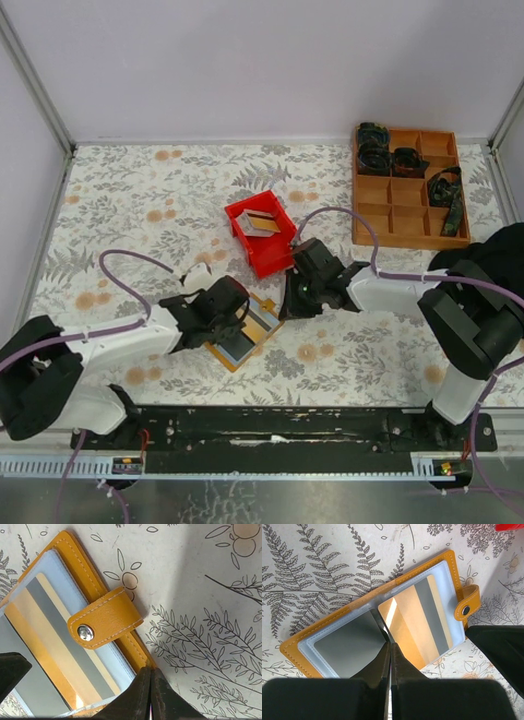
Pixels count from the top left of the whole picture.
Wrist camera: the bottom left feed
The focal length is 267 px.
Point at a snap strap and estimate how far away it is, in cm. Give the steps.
Location: (103, 618)
Edge pixels: (92, 603), (114, 639)
Apparent span = √((114 − 92)² + (639 − 603)²) = 42 px
Physical span ≈ 2.1 cm
Distance from the camera = focal length × physical span / apparent span = 267 × 2.1 / 42 = 13.4 cm
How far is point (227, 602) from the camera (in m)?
0.12
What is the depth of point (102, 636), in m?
0.14
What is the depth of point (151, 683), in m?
0.12
